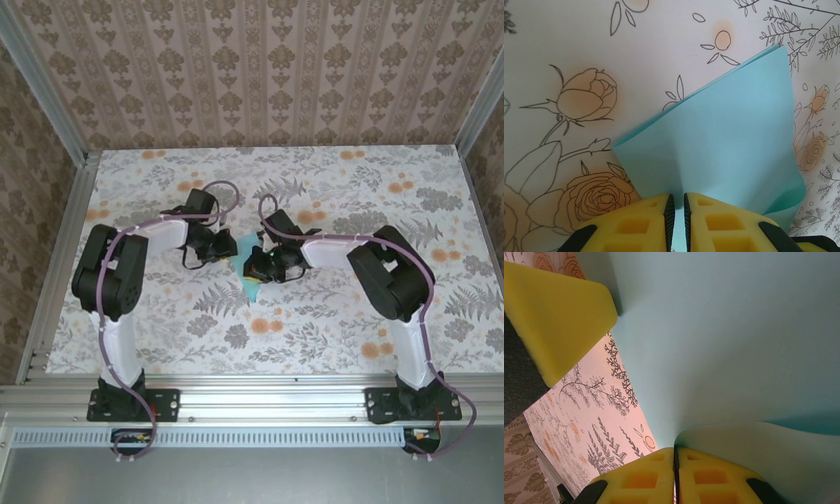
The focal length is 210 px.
sideways and up-down TCP shift to the paper sheet at column 730, row 136 = 26mm to the right, 23mm up.
axial distance tip to the paper sheet at column 730, row 136 = 19mm.
